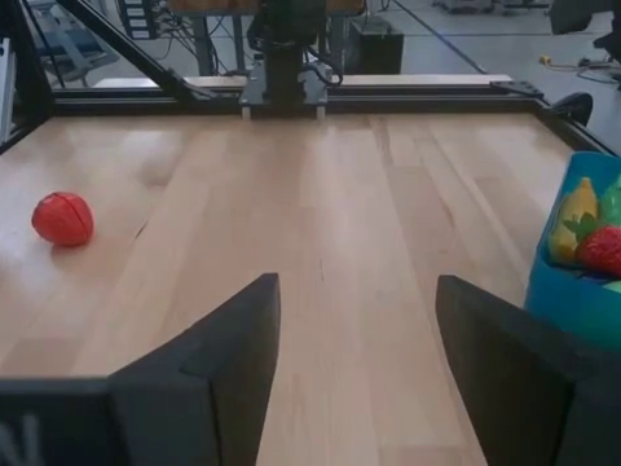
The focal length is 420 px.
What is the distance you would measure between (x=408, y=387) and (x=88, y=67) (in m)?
2.931

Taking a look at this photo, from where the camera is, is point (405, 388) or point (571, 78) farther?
point (571, 78)

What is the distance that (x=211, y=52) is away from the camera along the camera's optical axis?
188.1cm

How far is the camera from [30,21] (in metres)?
0.574

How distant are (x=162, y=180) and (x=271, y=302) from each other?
410mm

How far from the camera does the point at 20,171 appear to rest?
489 millimetres

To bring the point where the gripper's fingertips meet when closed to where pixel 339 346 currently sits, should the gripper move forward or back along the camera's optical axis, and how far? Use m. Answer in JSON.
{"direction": "forward", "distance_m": 0.171}

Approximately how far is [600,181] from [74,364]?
16.97 inches

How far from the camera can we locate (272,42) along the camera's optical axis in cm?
56.9

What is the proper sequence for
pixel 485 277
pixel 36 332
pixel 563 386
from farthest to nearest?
pixel 485 277 → pixel 36 332 → pixel 563 386

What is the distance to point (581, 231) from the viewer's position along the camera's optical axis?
299 mm

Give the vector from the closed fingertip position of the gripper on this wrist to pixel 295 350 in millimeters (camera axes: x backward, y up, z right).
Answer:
(-169, -59, -21)

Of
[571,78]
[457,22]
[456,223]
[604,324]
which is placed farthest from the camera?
[457,22]

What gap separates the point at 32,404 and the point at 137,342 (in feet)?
0.899

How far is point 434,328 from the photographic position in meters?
0.292

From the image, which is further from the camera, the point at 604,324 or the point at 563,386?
the point at 604,324

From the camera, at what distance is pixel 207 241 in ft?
1.231

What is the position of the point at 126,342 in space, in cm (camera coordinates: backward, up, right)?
(-28.4, -7.4, -12.5)

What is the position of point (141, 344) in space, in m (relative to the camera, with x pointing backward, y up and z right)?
(-0.282, -0.075, -0.114)

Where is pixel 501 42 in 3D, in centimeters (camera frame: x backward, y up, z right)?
(-424.8, 195.5, 195.5)

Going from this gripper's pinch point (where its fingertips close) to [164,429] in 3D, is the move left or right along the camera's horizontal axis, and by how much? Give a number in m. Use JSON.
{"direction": "left", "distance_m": 0.027}

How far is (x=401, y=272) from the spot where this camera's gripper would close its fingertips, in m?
0.238

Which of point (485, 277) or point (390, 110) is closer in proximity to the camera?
point (485, 277)

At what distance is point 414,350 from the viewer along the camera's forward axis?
0.277 metres

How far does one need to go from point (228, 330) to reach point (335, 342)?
0.222 m

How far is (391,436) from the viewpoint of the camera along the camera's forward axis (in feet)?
0.752

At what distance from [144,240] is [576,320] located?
1.110 ft
